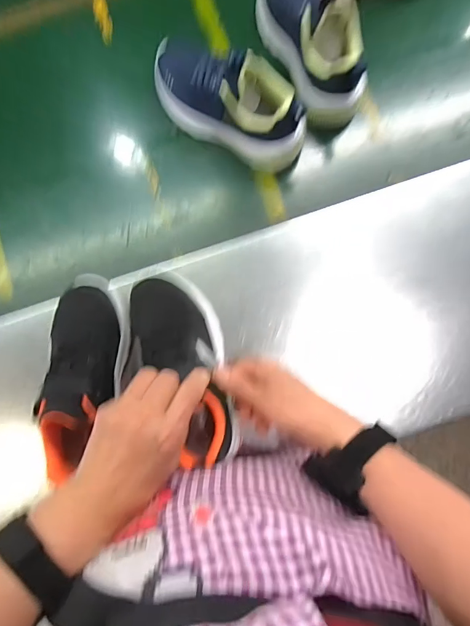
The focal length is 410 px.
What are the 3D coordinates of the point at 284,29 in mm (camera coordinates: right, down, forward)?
(57, -328, 473)

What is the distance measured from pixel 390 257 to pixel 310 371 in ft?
1.466

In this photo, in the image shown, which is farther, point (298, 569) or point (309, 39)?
point (309, 39)

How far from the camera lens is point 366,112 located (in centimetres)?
49.9

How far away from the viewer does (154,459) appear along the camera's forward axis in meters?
0.302

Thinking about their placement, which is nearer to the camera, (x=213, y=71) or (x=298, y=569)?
(x=298, y=569)

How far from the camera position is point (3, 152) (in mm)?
536

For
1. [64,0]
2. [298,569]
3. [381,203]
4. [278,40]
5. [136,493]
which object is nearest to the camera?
[298,569]

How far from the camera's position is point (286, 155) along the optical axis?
1.550ft

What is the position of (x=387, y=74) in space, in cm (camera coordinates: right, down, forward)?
(19.0, -29.9, 51.2)

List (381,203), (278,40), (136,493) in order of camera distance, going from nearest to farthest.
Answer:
(136,493), (278,40), (381,203)

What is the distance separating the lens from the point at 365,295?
1.274 m

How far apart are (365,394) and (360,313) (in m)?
0.252

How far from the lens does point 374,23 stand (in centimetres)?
51.1

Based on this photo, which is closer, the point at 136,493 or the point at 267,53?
the point at 136,493

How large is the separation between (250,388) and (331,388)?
3.296 feet

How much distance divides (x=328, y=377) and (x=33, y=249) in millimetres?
1029

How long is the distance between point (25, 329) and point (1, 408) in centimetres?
9.8

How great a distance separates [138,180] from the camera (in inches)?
20.44

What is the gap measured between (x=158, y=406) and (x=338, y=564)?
6.48 inches

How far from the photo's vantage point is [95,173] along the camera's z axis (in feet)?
1.759

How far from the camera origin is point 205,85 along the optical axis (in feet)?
1.443

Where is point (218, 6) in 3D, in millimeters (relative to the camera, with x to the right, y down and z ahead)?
(-21, -386, 515)
